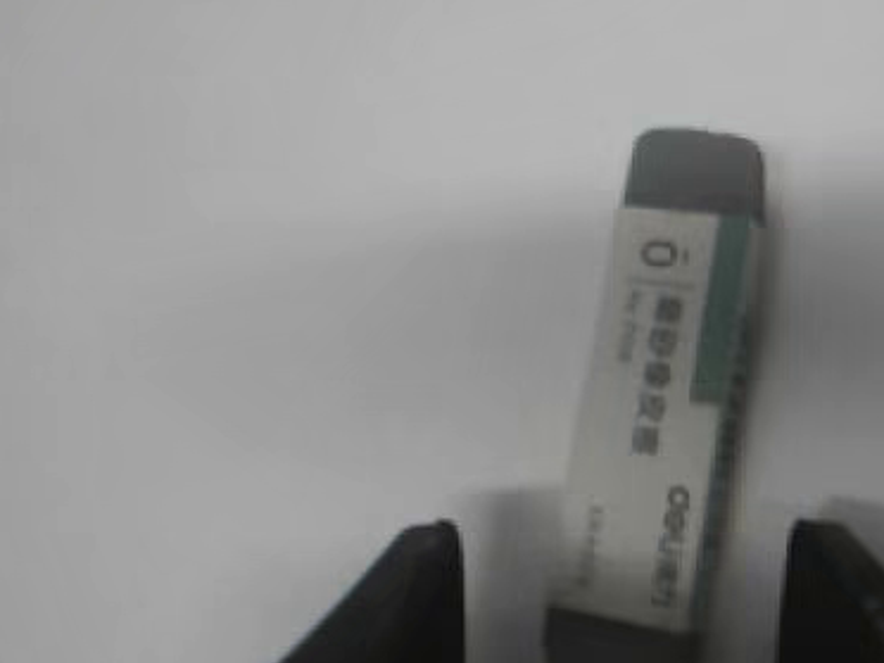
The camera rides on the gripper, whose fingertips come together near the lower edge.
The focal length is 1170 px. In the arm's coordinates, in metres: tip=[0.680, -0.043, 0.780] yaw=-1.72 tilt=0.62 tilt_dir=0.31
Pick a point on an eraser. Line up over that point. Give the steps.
Eraser: pixel (654, 438)
Spot straight below the gripper: (620, 646)
Offset right in the image ≈ 0.003 m
Offset up in the image ≈ 0.021 m
Image right, in the arm's axes = (cos(yaw), sin(yaw)) = (cos(-1.72), sin(-1.72)) = (-0.149, -0.989)
Image up, in the arm's axes = (-sin(yaw), cos(yaw)) = (0.989, -0.149)
Move = offset right · image right + offset up · image up = 0.003 · (-0.149, -0.989) + 0.021 · (0.989, -0.149) = (0.020, -0.006) m
Goal = tip + move = (0.680, -0.043) + (0.020, -0.006) = (0.700, -0.049) m
Distance to move = √(0.020² + (-0.006)²) = 0.021 m
Lined up before moving (within 0.02 m)? 0.021 ≥ 0.02, so no
